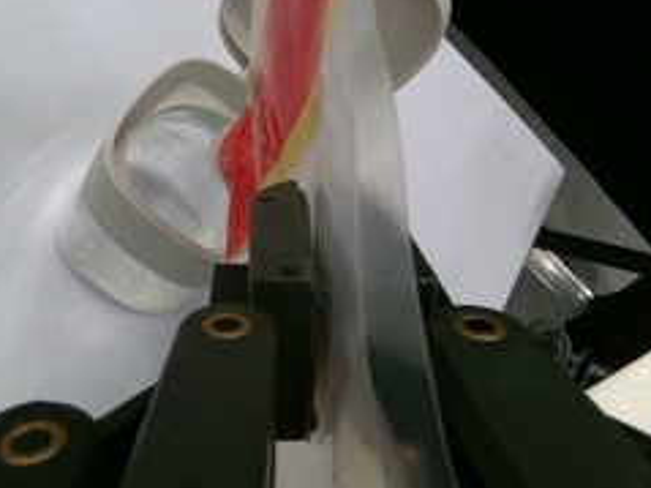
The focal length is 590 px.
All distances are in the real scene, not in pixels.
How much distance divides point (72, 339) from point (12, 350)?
0.086 ft

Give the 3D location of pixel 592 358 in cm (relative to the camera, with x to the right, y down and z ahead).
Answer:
(23.2, 10.0, 55.2)

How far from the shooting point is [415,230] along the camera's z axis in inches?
15.76

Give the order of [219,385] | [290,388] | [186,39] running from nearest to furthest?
[219,385] → [290,388] → [186,39]

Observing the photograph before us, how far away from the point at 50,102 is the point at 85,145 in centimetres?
2.9

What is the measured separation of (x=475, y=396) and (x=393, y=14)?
16.3cm

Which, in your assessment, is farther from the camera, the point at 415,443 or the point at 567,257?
the point at 567,257

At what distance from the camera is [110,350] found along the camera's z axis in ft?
0.90

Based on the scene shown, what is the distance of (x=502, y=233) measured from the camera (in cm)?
44.5

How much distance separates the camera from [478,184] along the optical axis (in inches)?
17.54

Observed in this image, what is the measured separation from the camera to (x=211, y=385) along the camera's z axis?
0.07 metres

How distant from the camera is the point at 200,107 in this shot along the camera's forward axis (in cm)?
23.9

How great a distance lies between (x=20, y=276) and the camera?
0.26 metres

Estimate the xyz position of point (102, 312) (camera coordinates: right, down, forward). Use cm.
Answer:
(-10.7, 3.3, 27.5)

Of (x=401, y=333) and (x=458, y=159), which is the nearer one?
(x=401, y=333)

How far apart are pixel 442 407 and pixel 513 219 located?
1.326 feet

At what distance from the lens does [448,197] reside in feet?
1.40

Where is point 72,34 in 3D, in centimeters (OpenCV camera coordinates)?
(-13.9, -11.5, 30.7)

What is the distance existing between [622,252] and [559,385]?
1433mm

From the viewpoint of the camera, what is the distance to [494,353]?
0.238ft

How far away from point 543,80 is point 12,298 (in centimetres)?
124.0

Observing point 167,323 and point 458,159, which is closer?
point 167,323

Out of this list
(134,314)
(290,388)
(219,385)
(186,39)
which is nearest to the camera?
(219,385)
